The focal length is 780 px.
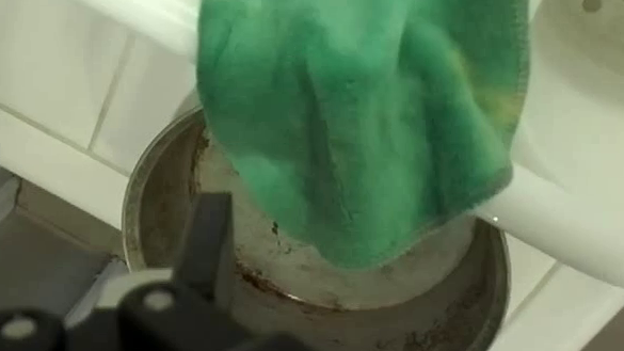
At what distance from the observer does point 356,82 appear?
184 mm

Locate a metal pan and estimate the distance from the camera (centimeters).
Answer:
(381, 332), 37.5 centimeters

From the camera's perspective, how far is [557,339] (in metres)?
0.380

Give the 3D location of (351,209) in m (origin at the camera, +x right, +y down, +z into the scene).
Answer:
(0.010, 0.008, 0.200)

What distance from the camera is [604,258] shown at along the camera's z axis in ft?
0.722

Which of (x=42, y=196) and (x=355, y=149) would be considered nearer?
(x=355, y=149)

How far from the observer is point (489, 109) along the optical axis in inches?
7.56

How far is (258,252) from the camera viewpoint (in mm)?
383

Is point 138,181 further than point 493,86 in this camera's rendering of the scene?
Yes

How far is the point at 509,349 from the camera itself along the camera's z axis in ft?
1.276

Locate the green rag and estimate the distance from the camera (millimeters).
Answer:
(360, 11), 187 millimeters

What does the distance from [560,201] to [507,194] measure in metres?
0.015

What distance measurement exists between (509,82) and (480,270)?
6.22 inches

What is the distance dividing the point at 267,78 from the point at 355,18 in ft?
0.088

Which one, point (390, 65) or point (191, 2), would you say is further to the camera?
point (191, 2)

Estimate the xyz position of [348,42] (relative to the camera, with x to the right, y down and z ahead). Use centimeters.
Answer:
(0.9, -3.2, 18.3)

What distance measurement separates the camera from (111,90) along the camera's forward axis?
36.6 cm

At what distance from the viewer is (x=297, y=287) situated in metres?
0.390

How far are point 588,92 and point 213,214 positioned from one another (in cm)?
16.6
